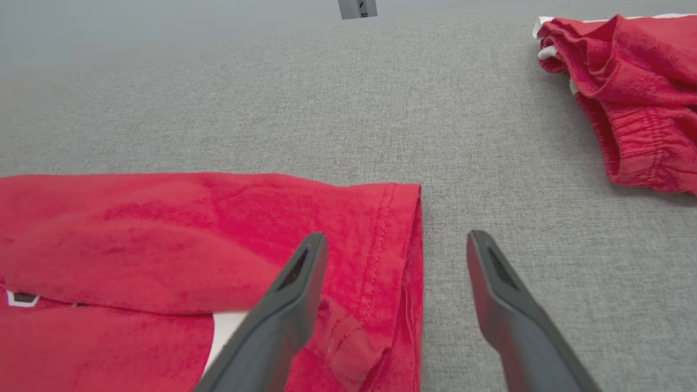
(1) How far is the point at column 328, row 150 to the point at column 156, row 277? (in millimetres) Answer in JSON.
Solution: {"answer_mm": 107}
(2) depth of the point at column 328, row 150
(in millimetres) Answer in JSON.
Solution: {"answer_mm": 213}
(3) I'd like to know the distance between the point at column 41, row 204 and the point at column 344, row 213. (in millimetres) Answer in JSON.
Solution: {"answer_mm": 173}
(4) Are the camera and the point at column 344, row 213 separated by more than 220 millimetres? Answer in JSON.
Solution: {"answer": false}
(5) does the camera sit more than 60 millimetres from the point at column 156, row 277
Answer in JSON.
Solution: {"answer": true}
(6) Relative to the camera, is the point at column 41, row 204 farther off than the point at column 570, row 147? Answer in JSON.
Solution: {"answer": true}
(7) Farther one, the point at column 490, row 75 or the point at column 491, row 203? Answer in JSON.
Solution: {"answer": "point at column 490, row 75"}
